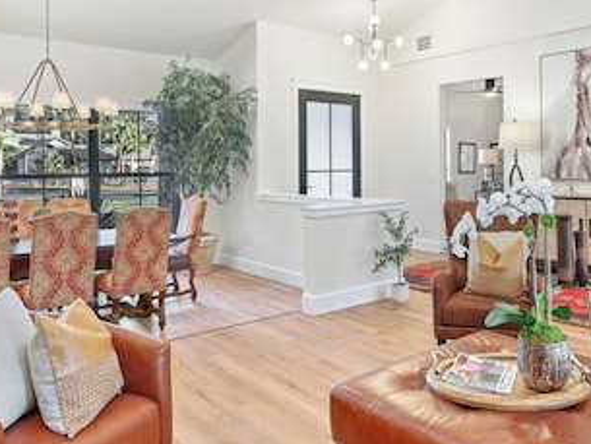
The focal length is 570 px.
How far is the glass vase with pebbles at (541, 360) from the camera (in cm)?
199.7
